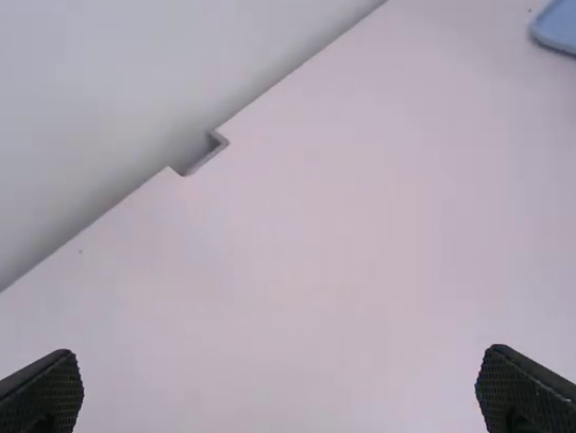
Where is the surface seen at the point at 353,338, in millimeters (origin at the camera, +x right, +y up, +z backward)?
(50, -92, -315)

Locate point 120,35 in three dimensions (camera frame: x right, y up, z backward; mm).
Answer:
(-148, 160, -361)

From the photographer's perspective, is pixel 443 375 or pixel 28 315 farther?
pixel 28 315

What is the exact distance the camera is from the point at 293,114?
46.5 centimetres

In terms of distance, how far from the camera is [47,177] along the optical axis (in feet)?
1.261

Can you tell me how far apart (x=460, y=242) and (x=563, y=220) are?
8.6 centimetres

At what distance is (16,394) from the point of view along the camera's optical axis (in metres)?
0.071

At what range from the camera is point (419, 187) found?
1.260ft

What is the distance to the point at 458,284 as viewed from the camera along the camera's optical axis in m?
0.326

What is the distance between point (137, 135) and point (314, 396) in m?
0.307

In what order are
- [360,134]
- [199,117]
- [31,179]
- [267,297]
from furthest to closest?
[199,117], [360,134], [31,179], [267,297]

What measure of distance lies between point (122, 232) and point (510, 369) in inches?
15.14

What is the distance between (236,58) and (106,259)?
256mm

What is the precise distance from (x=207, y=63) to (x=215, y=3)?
0.193ft

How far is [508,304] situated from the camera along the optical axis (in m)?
0.312

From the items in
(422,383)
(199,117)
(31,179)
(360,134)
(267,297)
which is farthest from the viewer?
(199,117)

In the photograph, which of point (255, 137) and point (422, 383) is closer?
point (422, 383)

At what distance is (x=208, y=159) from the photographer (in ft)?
1.456

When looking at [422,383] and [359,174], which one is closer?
[422,383]

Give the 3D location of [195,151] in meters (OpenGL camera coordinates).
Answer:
(-0.110, 0.077, -0.490)

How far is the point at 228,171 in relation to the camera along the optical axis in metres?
0.431

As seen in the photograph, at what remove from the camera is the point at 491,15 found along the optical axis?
51.4 centimetres

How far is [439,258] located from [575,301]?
9.8cm
